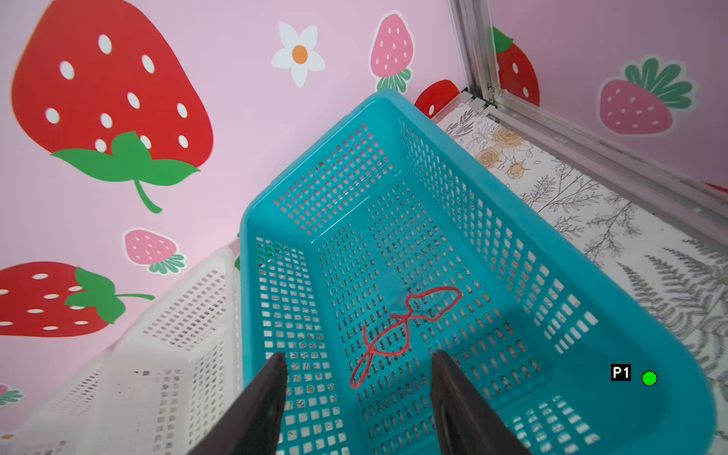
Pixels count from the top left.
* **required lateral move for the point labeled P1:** right
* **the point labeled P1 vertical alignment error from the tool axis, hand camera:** down: 24 millimeters
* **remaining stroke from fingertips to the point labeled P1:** 10 millimeters
